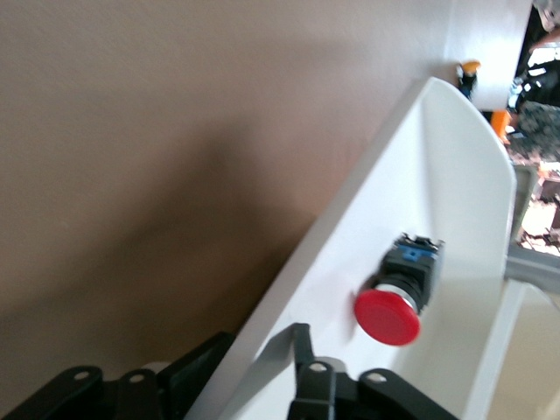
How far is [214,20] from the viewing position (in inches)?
9.78

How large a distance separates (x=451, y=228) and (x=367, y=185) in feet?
0.51

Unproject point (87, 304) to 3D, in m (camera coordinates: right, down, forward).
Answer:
(-0.132, 0.061, 0.228)

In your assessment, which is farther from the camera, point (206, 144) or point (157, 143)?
point (206, 144)

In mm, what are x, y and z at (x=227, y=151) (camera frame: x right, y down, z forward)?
(-47, -53, 290)

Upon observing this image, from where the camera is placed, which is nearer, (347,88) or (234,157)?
(234,157)

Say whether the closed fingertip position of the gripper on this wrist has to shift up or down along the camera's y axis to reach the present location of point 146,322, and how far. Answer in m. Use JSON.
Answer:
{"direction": "down", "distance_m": 0.024}

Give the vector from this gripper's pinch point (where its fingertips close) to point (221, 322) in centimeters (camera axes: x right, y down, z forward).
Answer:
(-5.0, 4.6, 17.3)

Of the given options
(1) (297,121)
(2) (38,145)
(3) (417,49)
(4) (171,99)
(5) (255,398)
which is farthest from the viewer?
(3) (417,49)

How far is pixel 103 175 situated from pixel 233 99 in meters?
0.12

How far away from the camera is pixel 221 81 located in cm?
26.6

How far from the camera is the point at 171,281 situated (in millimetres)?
277

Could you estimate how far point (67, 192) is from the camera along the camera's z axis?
0.20 m

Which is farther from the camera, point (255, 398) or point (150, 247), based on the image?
point (150, 247)

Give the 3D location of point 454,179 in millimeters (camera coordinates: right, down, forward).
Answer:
(134, -26, 263)

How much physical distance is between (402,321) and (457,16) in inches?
26.21

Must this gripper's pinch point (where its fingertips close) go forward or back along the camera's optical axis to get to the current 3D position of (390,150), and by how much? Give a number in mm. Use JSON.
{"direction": "forward", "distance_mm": 31}

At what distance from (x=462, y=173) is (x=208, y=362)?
227mm

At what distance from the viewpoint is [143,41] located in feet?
0.70

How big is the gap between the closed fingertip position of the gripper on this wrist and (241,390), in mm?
41

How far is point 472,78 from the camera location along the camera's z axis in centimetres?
72.1

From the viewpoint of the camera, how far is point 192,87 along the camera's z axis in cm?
24.9

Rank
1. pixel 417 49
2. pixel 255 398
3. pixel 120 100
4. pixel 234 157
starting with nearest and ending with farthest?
pixel 255 398
pixel 120 100
pixel 234 157
pixel 417 49

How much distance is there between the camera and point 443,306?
0.33m

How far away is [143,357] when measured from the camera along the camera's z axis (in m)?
0.27

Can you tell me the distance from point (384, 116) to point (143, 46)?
0.37 meters

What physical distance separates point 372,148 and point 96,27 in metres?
0.17
